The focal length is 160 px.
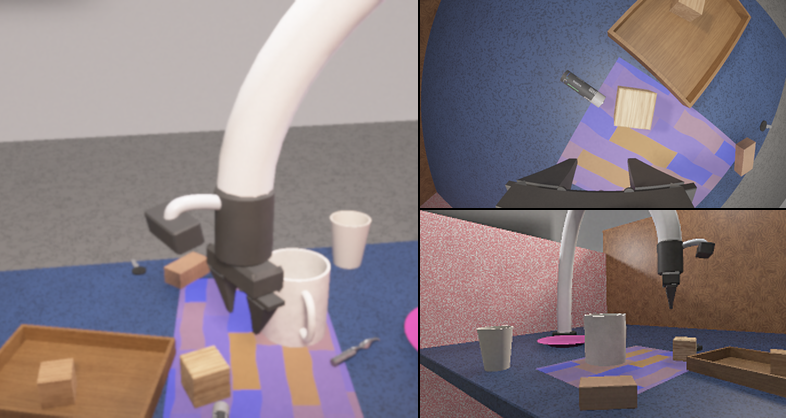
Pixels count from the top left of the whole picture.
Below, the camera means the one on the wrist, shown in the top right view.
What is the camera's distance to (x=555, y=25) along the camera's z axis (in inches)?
8.18

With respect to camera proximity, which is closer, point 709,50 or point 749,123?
point 709,50

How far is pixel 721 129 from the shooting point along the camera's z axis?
0.735 ft

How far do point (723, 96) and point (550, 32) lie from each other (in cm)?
29.8

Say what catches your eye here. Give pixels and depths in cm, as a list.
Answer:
- tray (681, 38): 19.9 cm
- box (744, 156): 20.1 cm
- cube (634, 107): 17.9 cm
- block (687, 2): 15.5 cm
- key (764, 125): 21.4 cm
- battery (583, 88): 20.4 cm

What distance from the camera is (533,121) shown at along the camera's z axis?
0.777 ft

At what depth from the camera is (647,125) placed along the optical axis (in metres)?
0.18

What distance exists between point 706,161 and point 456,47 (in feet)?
1.83

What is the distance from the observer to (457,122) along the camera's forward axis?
0.25 meters

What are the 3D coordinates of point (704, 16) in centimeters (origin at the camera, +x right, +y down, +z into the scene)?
(16.0, -14.2, 18.8)

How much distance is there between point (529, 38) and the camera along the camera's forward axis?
213 millimetres

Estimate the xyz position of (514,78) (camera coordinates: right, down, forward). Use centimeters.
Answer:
(-14.3, -4.1, 22.5)

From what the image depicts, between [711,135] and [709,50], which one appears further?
[711,135]

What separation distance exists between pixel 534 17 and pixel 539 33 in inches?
1.15

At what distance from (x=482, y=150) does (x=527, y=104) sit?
0.17 m

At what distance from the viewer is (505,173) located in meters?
0.26

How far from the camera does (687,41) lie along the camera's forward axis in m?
0.20
